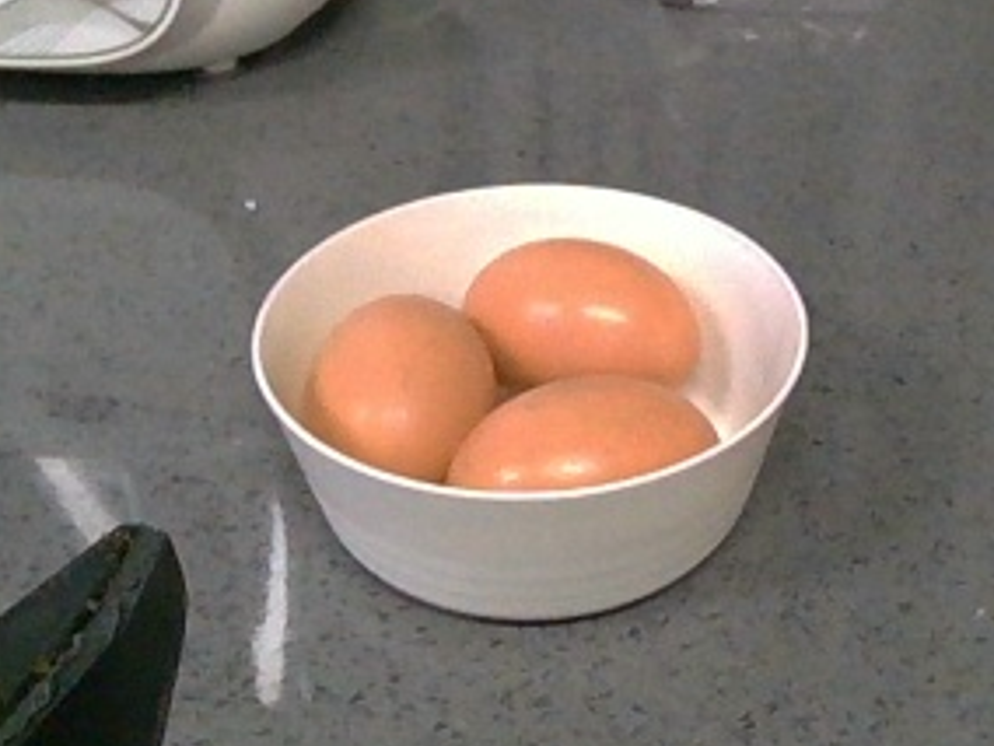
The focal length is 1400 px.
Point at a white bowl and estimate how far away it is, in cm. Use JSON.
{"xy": [600, 548], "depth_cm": 26.8}
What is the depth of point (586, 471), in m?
0.268
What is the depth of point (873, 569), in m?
0.302
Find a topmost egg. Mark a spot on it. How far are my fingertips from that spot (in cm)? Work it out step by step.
Where the fingertips would meet: pixel (718, 565), depth ≈ 10.0 cm
Topmost egg: pixel (561, 306), depth ≈ 32.2 cm
Ahead = object depth − fingertip depth = 32.2 − 10.0 = 22.2 cm
Right of the fingertips ≈ -1.9 cm
Down from the fingertips ≈ -1.0 cm
Total distance = √(ahead² + right² + down²) = √(22.2² + (-1.9)² + (-1.0)²) = 22.3 cm
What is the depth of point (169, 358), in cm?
37.1
